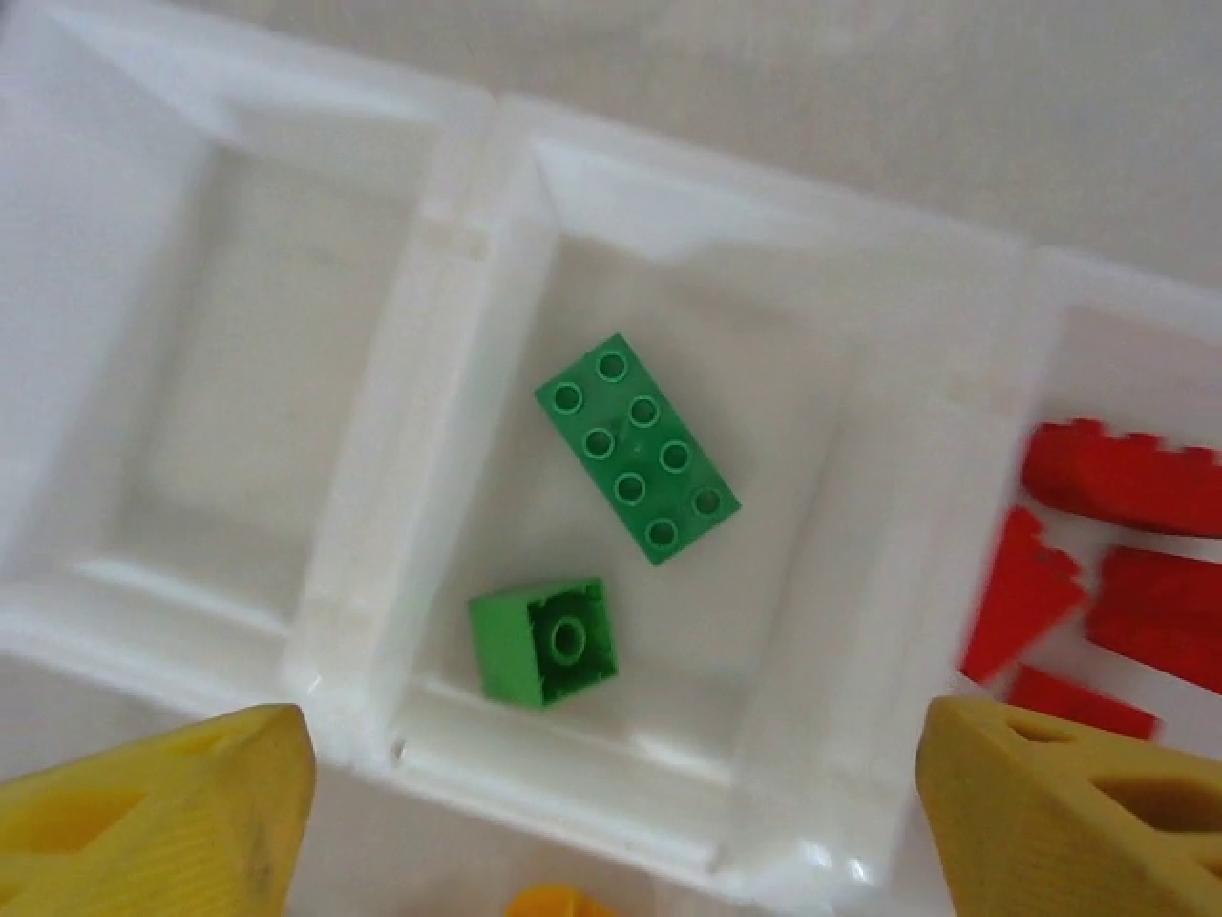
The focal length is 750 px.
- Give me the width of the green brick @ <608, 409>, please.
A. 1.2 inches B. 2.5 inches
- A
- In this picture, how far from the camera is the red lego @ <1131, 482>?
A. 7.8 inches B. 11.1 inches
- A
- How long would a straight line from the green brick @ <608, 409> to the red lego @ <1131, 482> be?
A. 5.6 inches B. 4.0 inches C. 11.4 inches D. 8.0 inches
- A
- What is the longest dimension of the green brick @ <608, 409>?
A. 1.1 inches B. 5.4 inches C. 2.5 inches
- C
